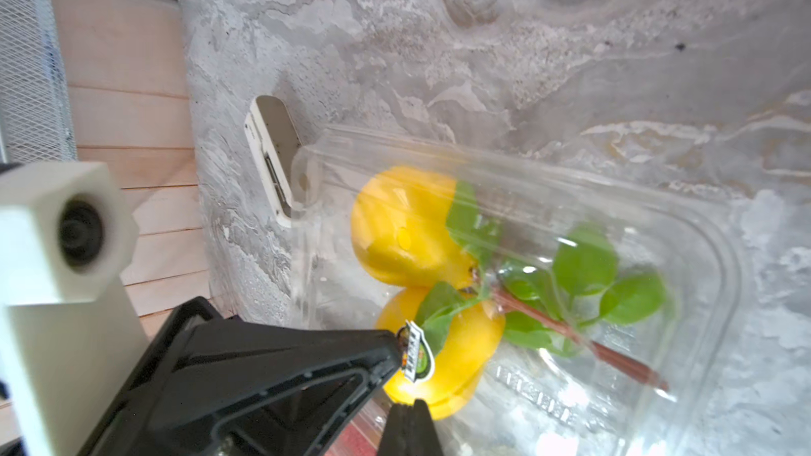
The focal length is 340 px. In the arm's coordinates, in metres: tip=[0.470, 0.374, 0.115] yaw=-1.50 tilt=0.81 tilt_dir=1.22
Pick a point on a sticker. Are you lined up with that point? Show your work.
Sticker: at (416, 357)
Going straight down, the gripper lands at: (535, 329)
Error right in the image: about -0.020 m
Error up in the image: about 0.002 m
Image right, in the arm's axes = (cos(yaw), sin(yaw)) = (cos(-1.50), sin(-1.50)) = (0.071, -0.997)
Image up, in the arm's axes = (-sin(yaw), cos(yaw)) = (0.997, 0.071)
Move = error right * image right + error up * image up = -0.020 * (0.071, -0.997) + 0.002 * (0.997, 0.071) = (0.001, 0.020) m
New position = tip + move = (0.470, 0.374) + (0.001, 0.020) = (0.471, 0.394) m
Length of the move = sqrt(0.001^2 + 0.020^2) = 0.02002 m
Lined up (within 0.02 m)? 0.02002 >= 0.02, so no
